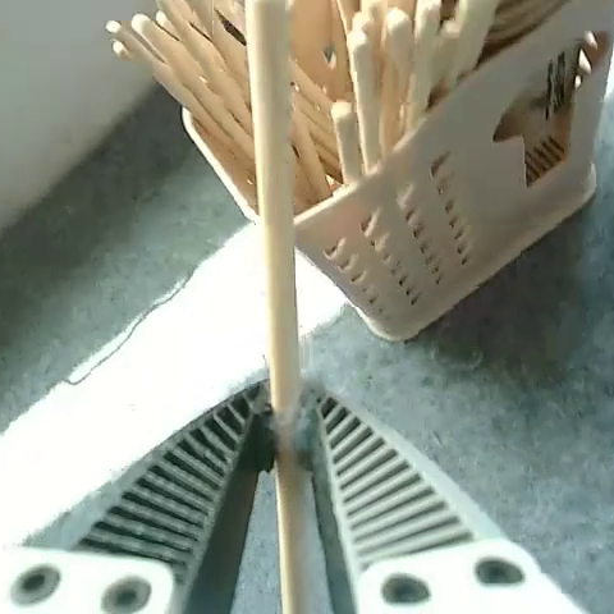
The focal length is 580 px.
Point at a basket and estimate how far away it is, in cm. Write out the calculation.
Pixel: (467, 192)
Edge pixels: (342, 290), (608, 71)
Apparent size = √((608 - 342)² + (290 - 71)²) = 345 px
True size ≈ 12.8 cm
Depth = focal length · true size / apparent size = 580 · 12.8 / 345 = 21.5 cm
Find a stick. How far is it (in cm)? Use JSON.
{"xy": [274, 175], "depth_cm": 10.5}
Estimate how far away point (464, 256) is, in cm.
27.9
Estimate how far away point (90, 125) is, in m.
0.46
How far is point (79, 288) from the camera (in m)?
0.43
